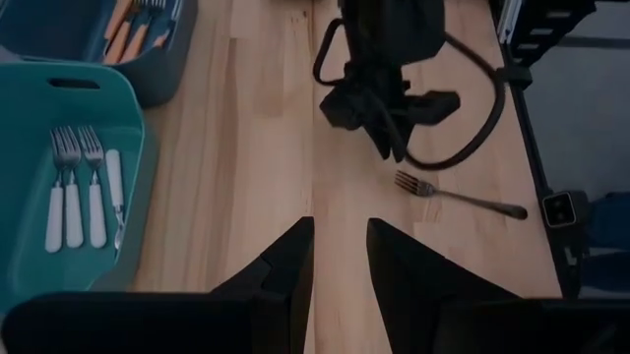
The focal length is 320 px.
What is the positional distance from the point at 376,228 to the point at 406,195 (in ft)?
1.252

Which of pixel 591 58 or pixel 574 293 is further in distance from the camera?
pixel 591 58

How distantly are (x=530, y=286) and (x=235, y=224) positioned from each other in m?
0.409

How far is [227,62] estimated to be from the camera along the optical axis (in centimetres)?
51.7

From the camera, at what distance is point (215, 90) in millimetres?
498

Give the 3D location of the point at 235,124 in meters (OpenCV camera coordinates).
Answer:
(-0.123, -0.084, 0.481)

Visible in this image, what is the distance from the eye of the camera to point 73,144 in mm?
441

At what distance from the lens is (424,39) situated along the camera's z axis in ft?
0.953

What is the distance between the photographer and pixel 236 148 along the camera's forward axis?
0.468 m

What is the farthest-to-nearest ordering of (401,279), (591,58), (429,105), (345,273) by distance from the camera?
(591,58), (345,273), (429,105), (401,279)

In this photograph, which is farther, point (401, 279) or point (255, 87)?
point (255, 87)

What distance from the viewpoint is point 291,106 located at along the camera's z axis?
497 millimetres

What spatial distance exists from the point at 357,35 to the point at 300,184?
0.683 ft

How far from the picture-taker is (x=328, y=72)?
1.718ft

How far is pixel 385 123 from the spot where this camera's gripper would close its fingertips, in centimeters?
30.8

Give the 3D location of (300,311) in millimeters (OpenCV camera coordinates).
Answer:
(-4, 30, 73)

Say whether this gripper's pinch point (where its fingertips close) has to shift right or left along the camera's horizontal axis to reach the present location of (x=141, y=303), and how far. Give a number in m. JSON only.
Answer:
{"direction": "left", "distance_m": 0.029}

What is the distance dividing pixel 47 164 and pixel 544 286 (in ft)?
2.312

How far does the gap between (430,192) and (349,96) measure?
0.206 meters

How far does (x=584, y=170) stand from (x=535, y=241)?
1.369 meters

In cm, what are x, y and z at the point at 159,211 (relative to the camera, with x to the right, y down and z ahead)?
(-21.3, 4.3, 43.1)

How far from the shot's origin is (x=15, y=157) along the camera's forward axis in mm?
402

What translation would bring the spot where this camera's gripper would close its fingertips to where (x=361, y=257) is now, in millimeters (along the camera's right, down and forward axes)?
(50, 85, 319)

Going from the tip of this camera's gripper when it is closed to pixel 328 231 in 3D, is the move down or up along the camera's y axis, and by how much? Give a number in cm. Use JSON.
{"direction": "down", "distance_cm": 5.1}

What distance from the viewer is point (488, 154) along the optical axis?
49.4cm

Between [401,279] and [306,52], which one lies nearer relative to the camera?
[401,279]

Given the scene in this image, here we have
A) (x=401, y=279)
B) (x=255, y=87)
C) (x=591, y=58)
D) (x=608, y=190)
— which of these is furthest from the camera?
(x=591, y=58)
